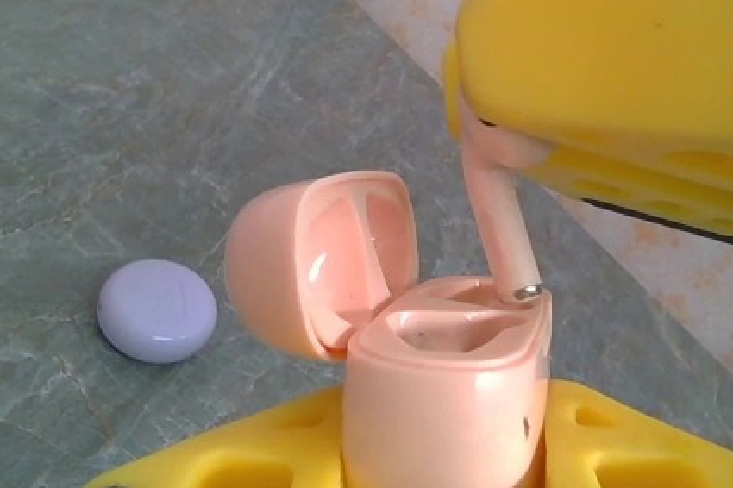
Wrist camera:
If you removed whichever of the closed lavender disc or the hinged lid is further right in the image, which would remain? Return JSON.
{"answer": "the closed lavender disc"}

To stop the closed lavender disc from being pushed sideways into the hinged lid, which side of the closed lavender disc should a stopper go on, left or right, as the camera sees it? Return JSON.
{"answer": "right"}

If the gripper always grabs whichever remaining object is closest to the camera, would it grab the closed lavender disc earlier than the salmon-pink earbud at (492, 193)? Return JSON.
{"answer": "no"}

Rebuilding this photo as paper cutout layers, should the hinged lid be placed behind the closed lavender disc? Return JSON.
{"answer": "no"}

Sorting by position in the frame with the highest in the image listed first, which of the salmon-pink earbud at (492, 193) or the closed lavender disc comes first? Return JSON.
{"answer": "the salmon-pink earbud"}

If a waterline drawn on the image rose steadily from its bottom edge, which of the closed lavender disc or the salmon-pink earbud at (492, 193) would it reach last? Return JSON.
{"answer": "the salmon-pink earbud"}

